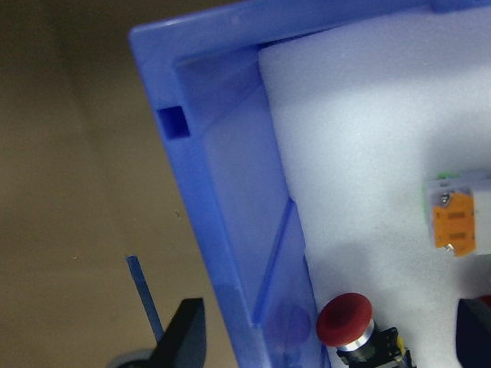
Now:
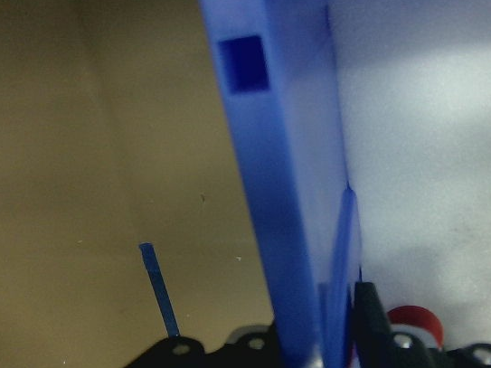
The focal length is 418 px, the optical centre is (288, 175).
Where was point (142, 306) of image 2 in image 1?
[131, 311]
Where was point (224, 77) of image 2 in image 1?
[160, 130]
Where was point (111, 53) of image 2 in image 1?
[96, 99]
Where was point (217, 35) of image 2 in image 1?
[156, 106]
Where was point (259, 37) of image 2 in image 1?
[180, 106]
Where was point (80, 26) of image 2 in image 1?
[70, 79]
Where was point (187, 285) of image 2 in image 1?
[169, 290]
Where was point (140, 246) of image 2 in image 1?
[127, 259]
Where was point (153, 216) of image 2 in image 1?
[136, 232]
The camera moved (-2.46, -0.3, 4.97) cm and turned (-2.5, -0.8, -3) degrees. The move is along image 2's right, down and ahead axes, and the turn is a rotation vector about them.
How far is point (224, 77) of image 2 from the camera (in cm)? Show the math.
Match in image 1: (160, 130)
Lens distortion: small
Corrected for the turn = (160, 130) rotated by (2.5, 0.8, 3) degrees = (169, 105)
Parallax in x = 169 - 224 = -55 px
Pixels from centre = 169 - 288 = -119 px
Depth = (focal length × move right - pixels from centre × move ahead) / parallax = (418 × (-2.46) - (-119) × 4.97) / (-55) = (-1028.28 - (-591.43)) / (-55) = -436.85 / (-55) = 7.9 cm
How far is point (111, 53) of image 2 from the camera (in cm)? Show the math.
Match in image 1: (96, 99)
Lens distortion: small
Corrected for the turn = (96, 99) rotated by (2.5, 0.8, 3) degrees = (106, 71)
Parallax in y = 71 - 53 = 18 px
Pixels from centre = 71 - 175 = -104 px
Depth = (focal length × move down - pixels from centre × move ahead) / parallax = (418 × (-0.3) - (-104) × 4.97) / 18 = (-125.4 - (-516.88)) / 18 = 391.48 / 18 = 21.7 cm
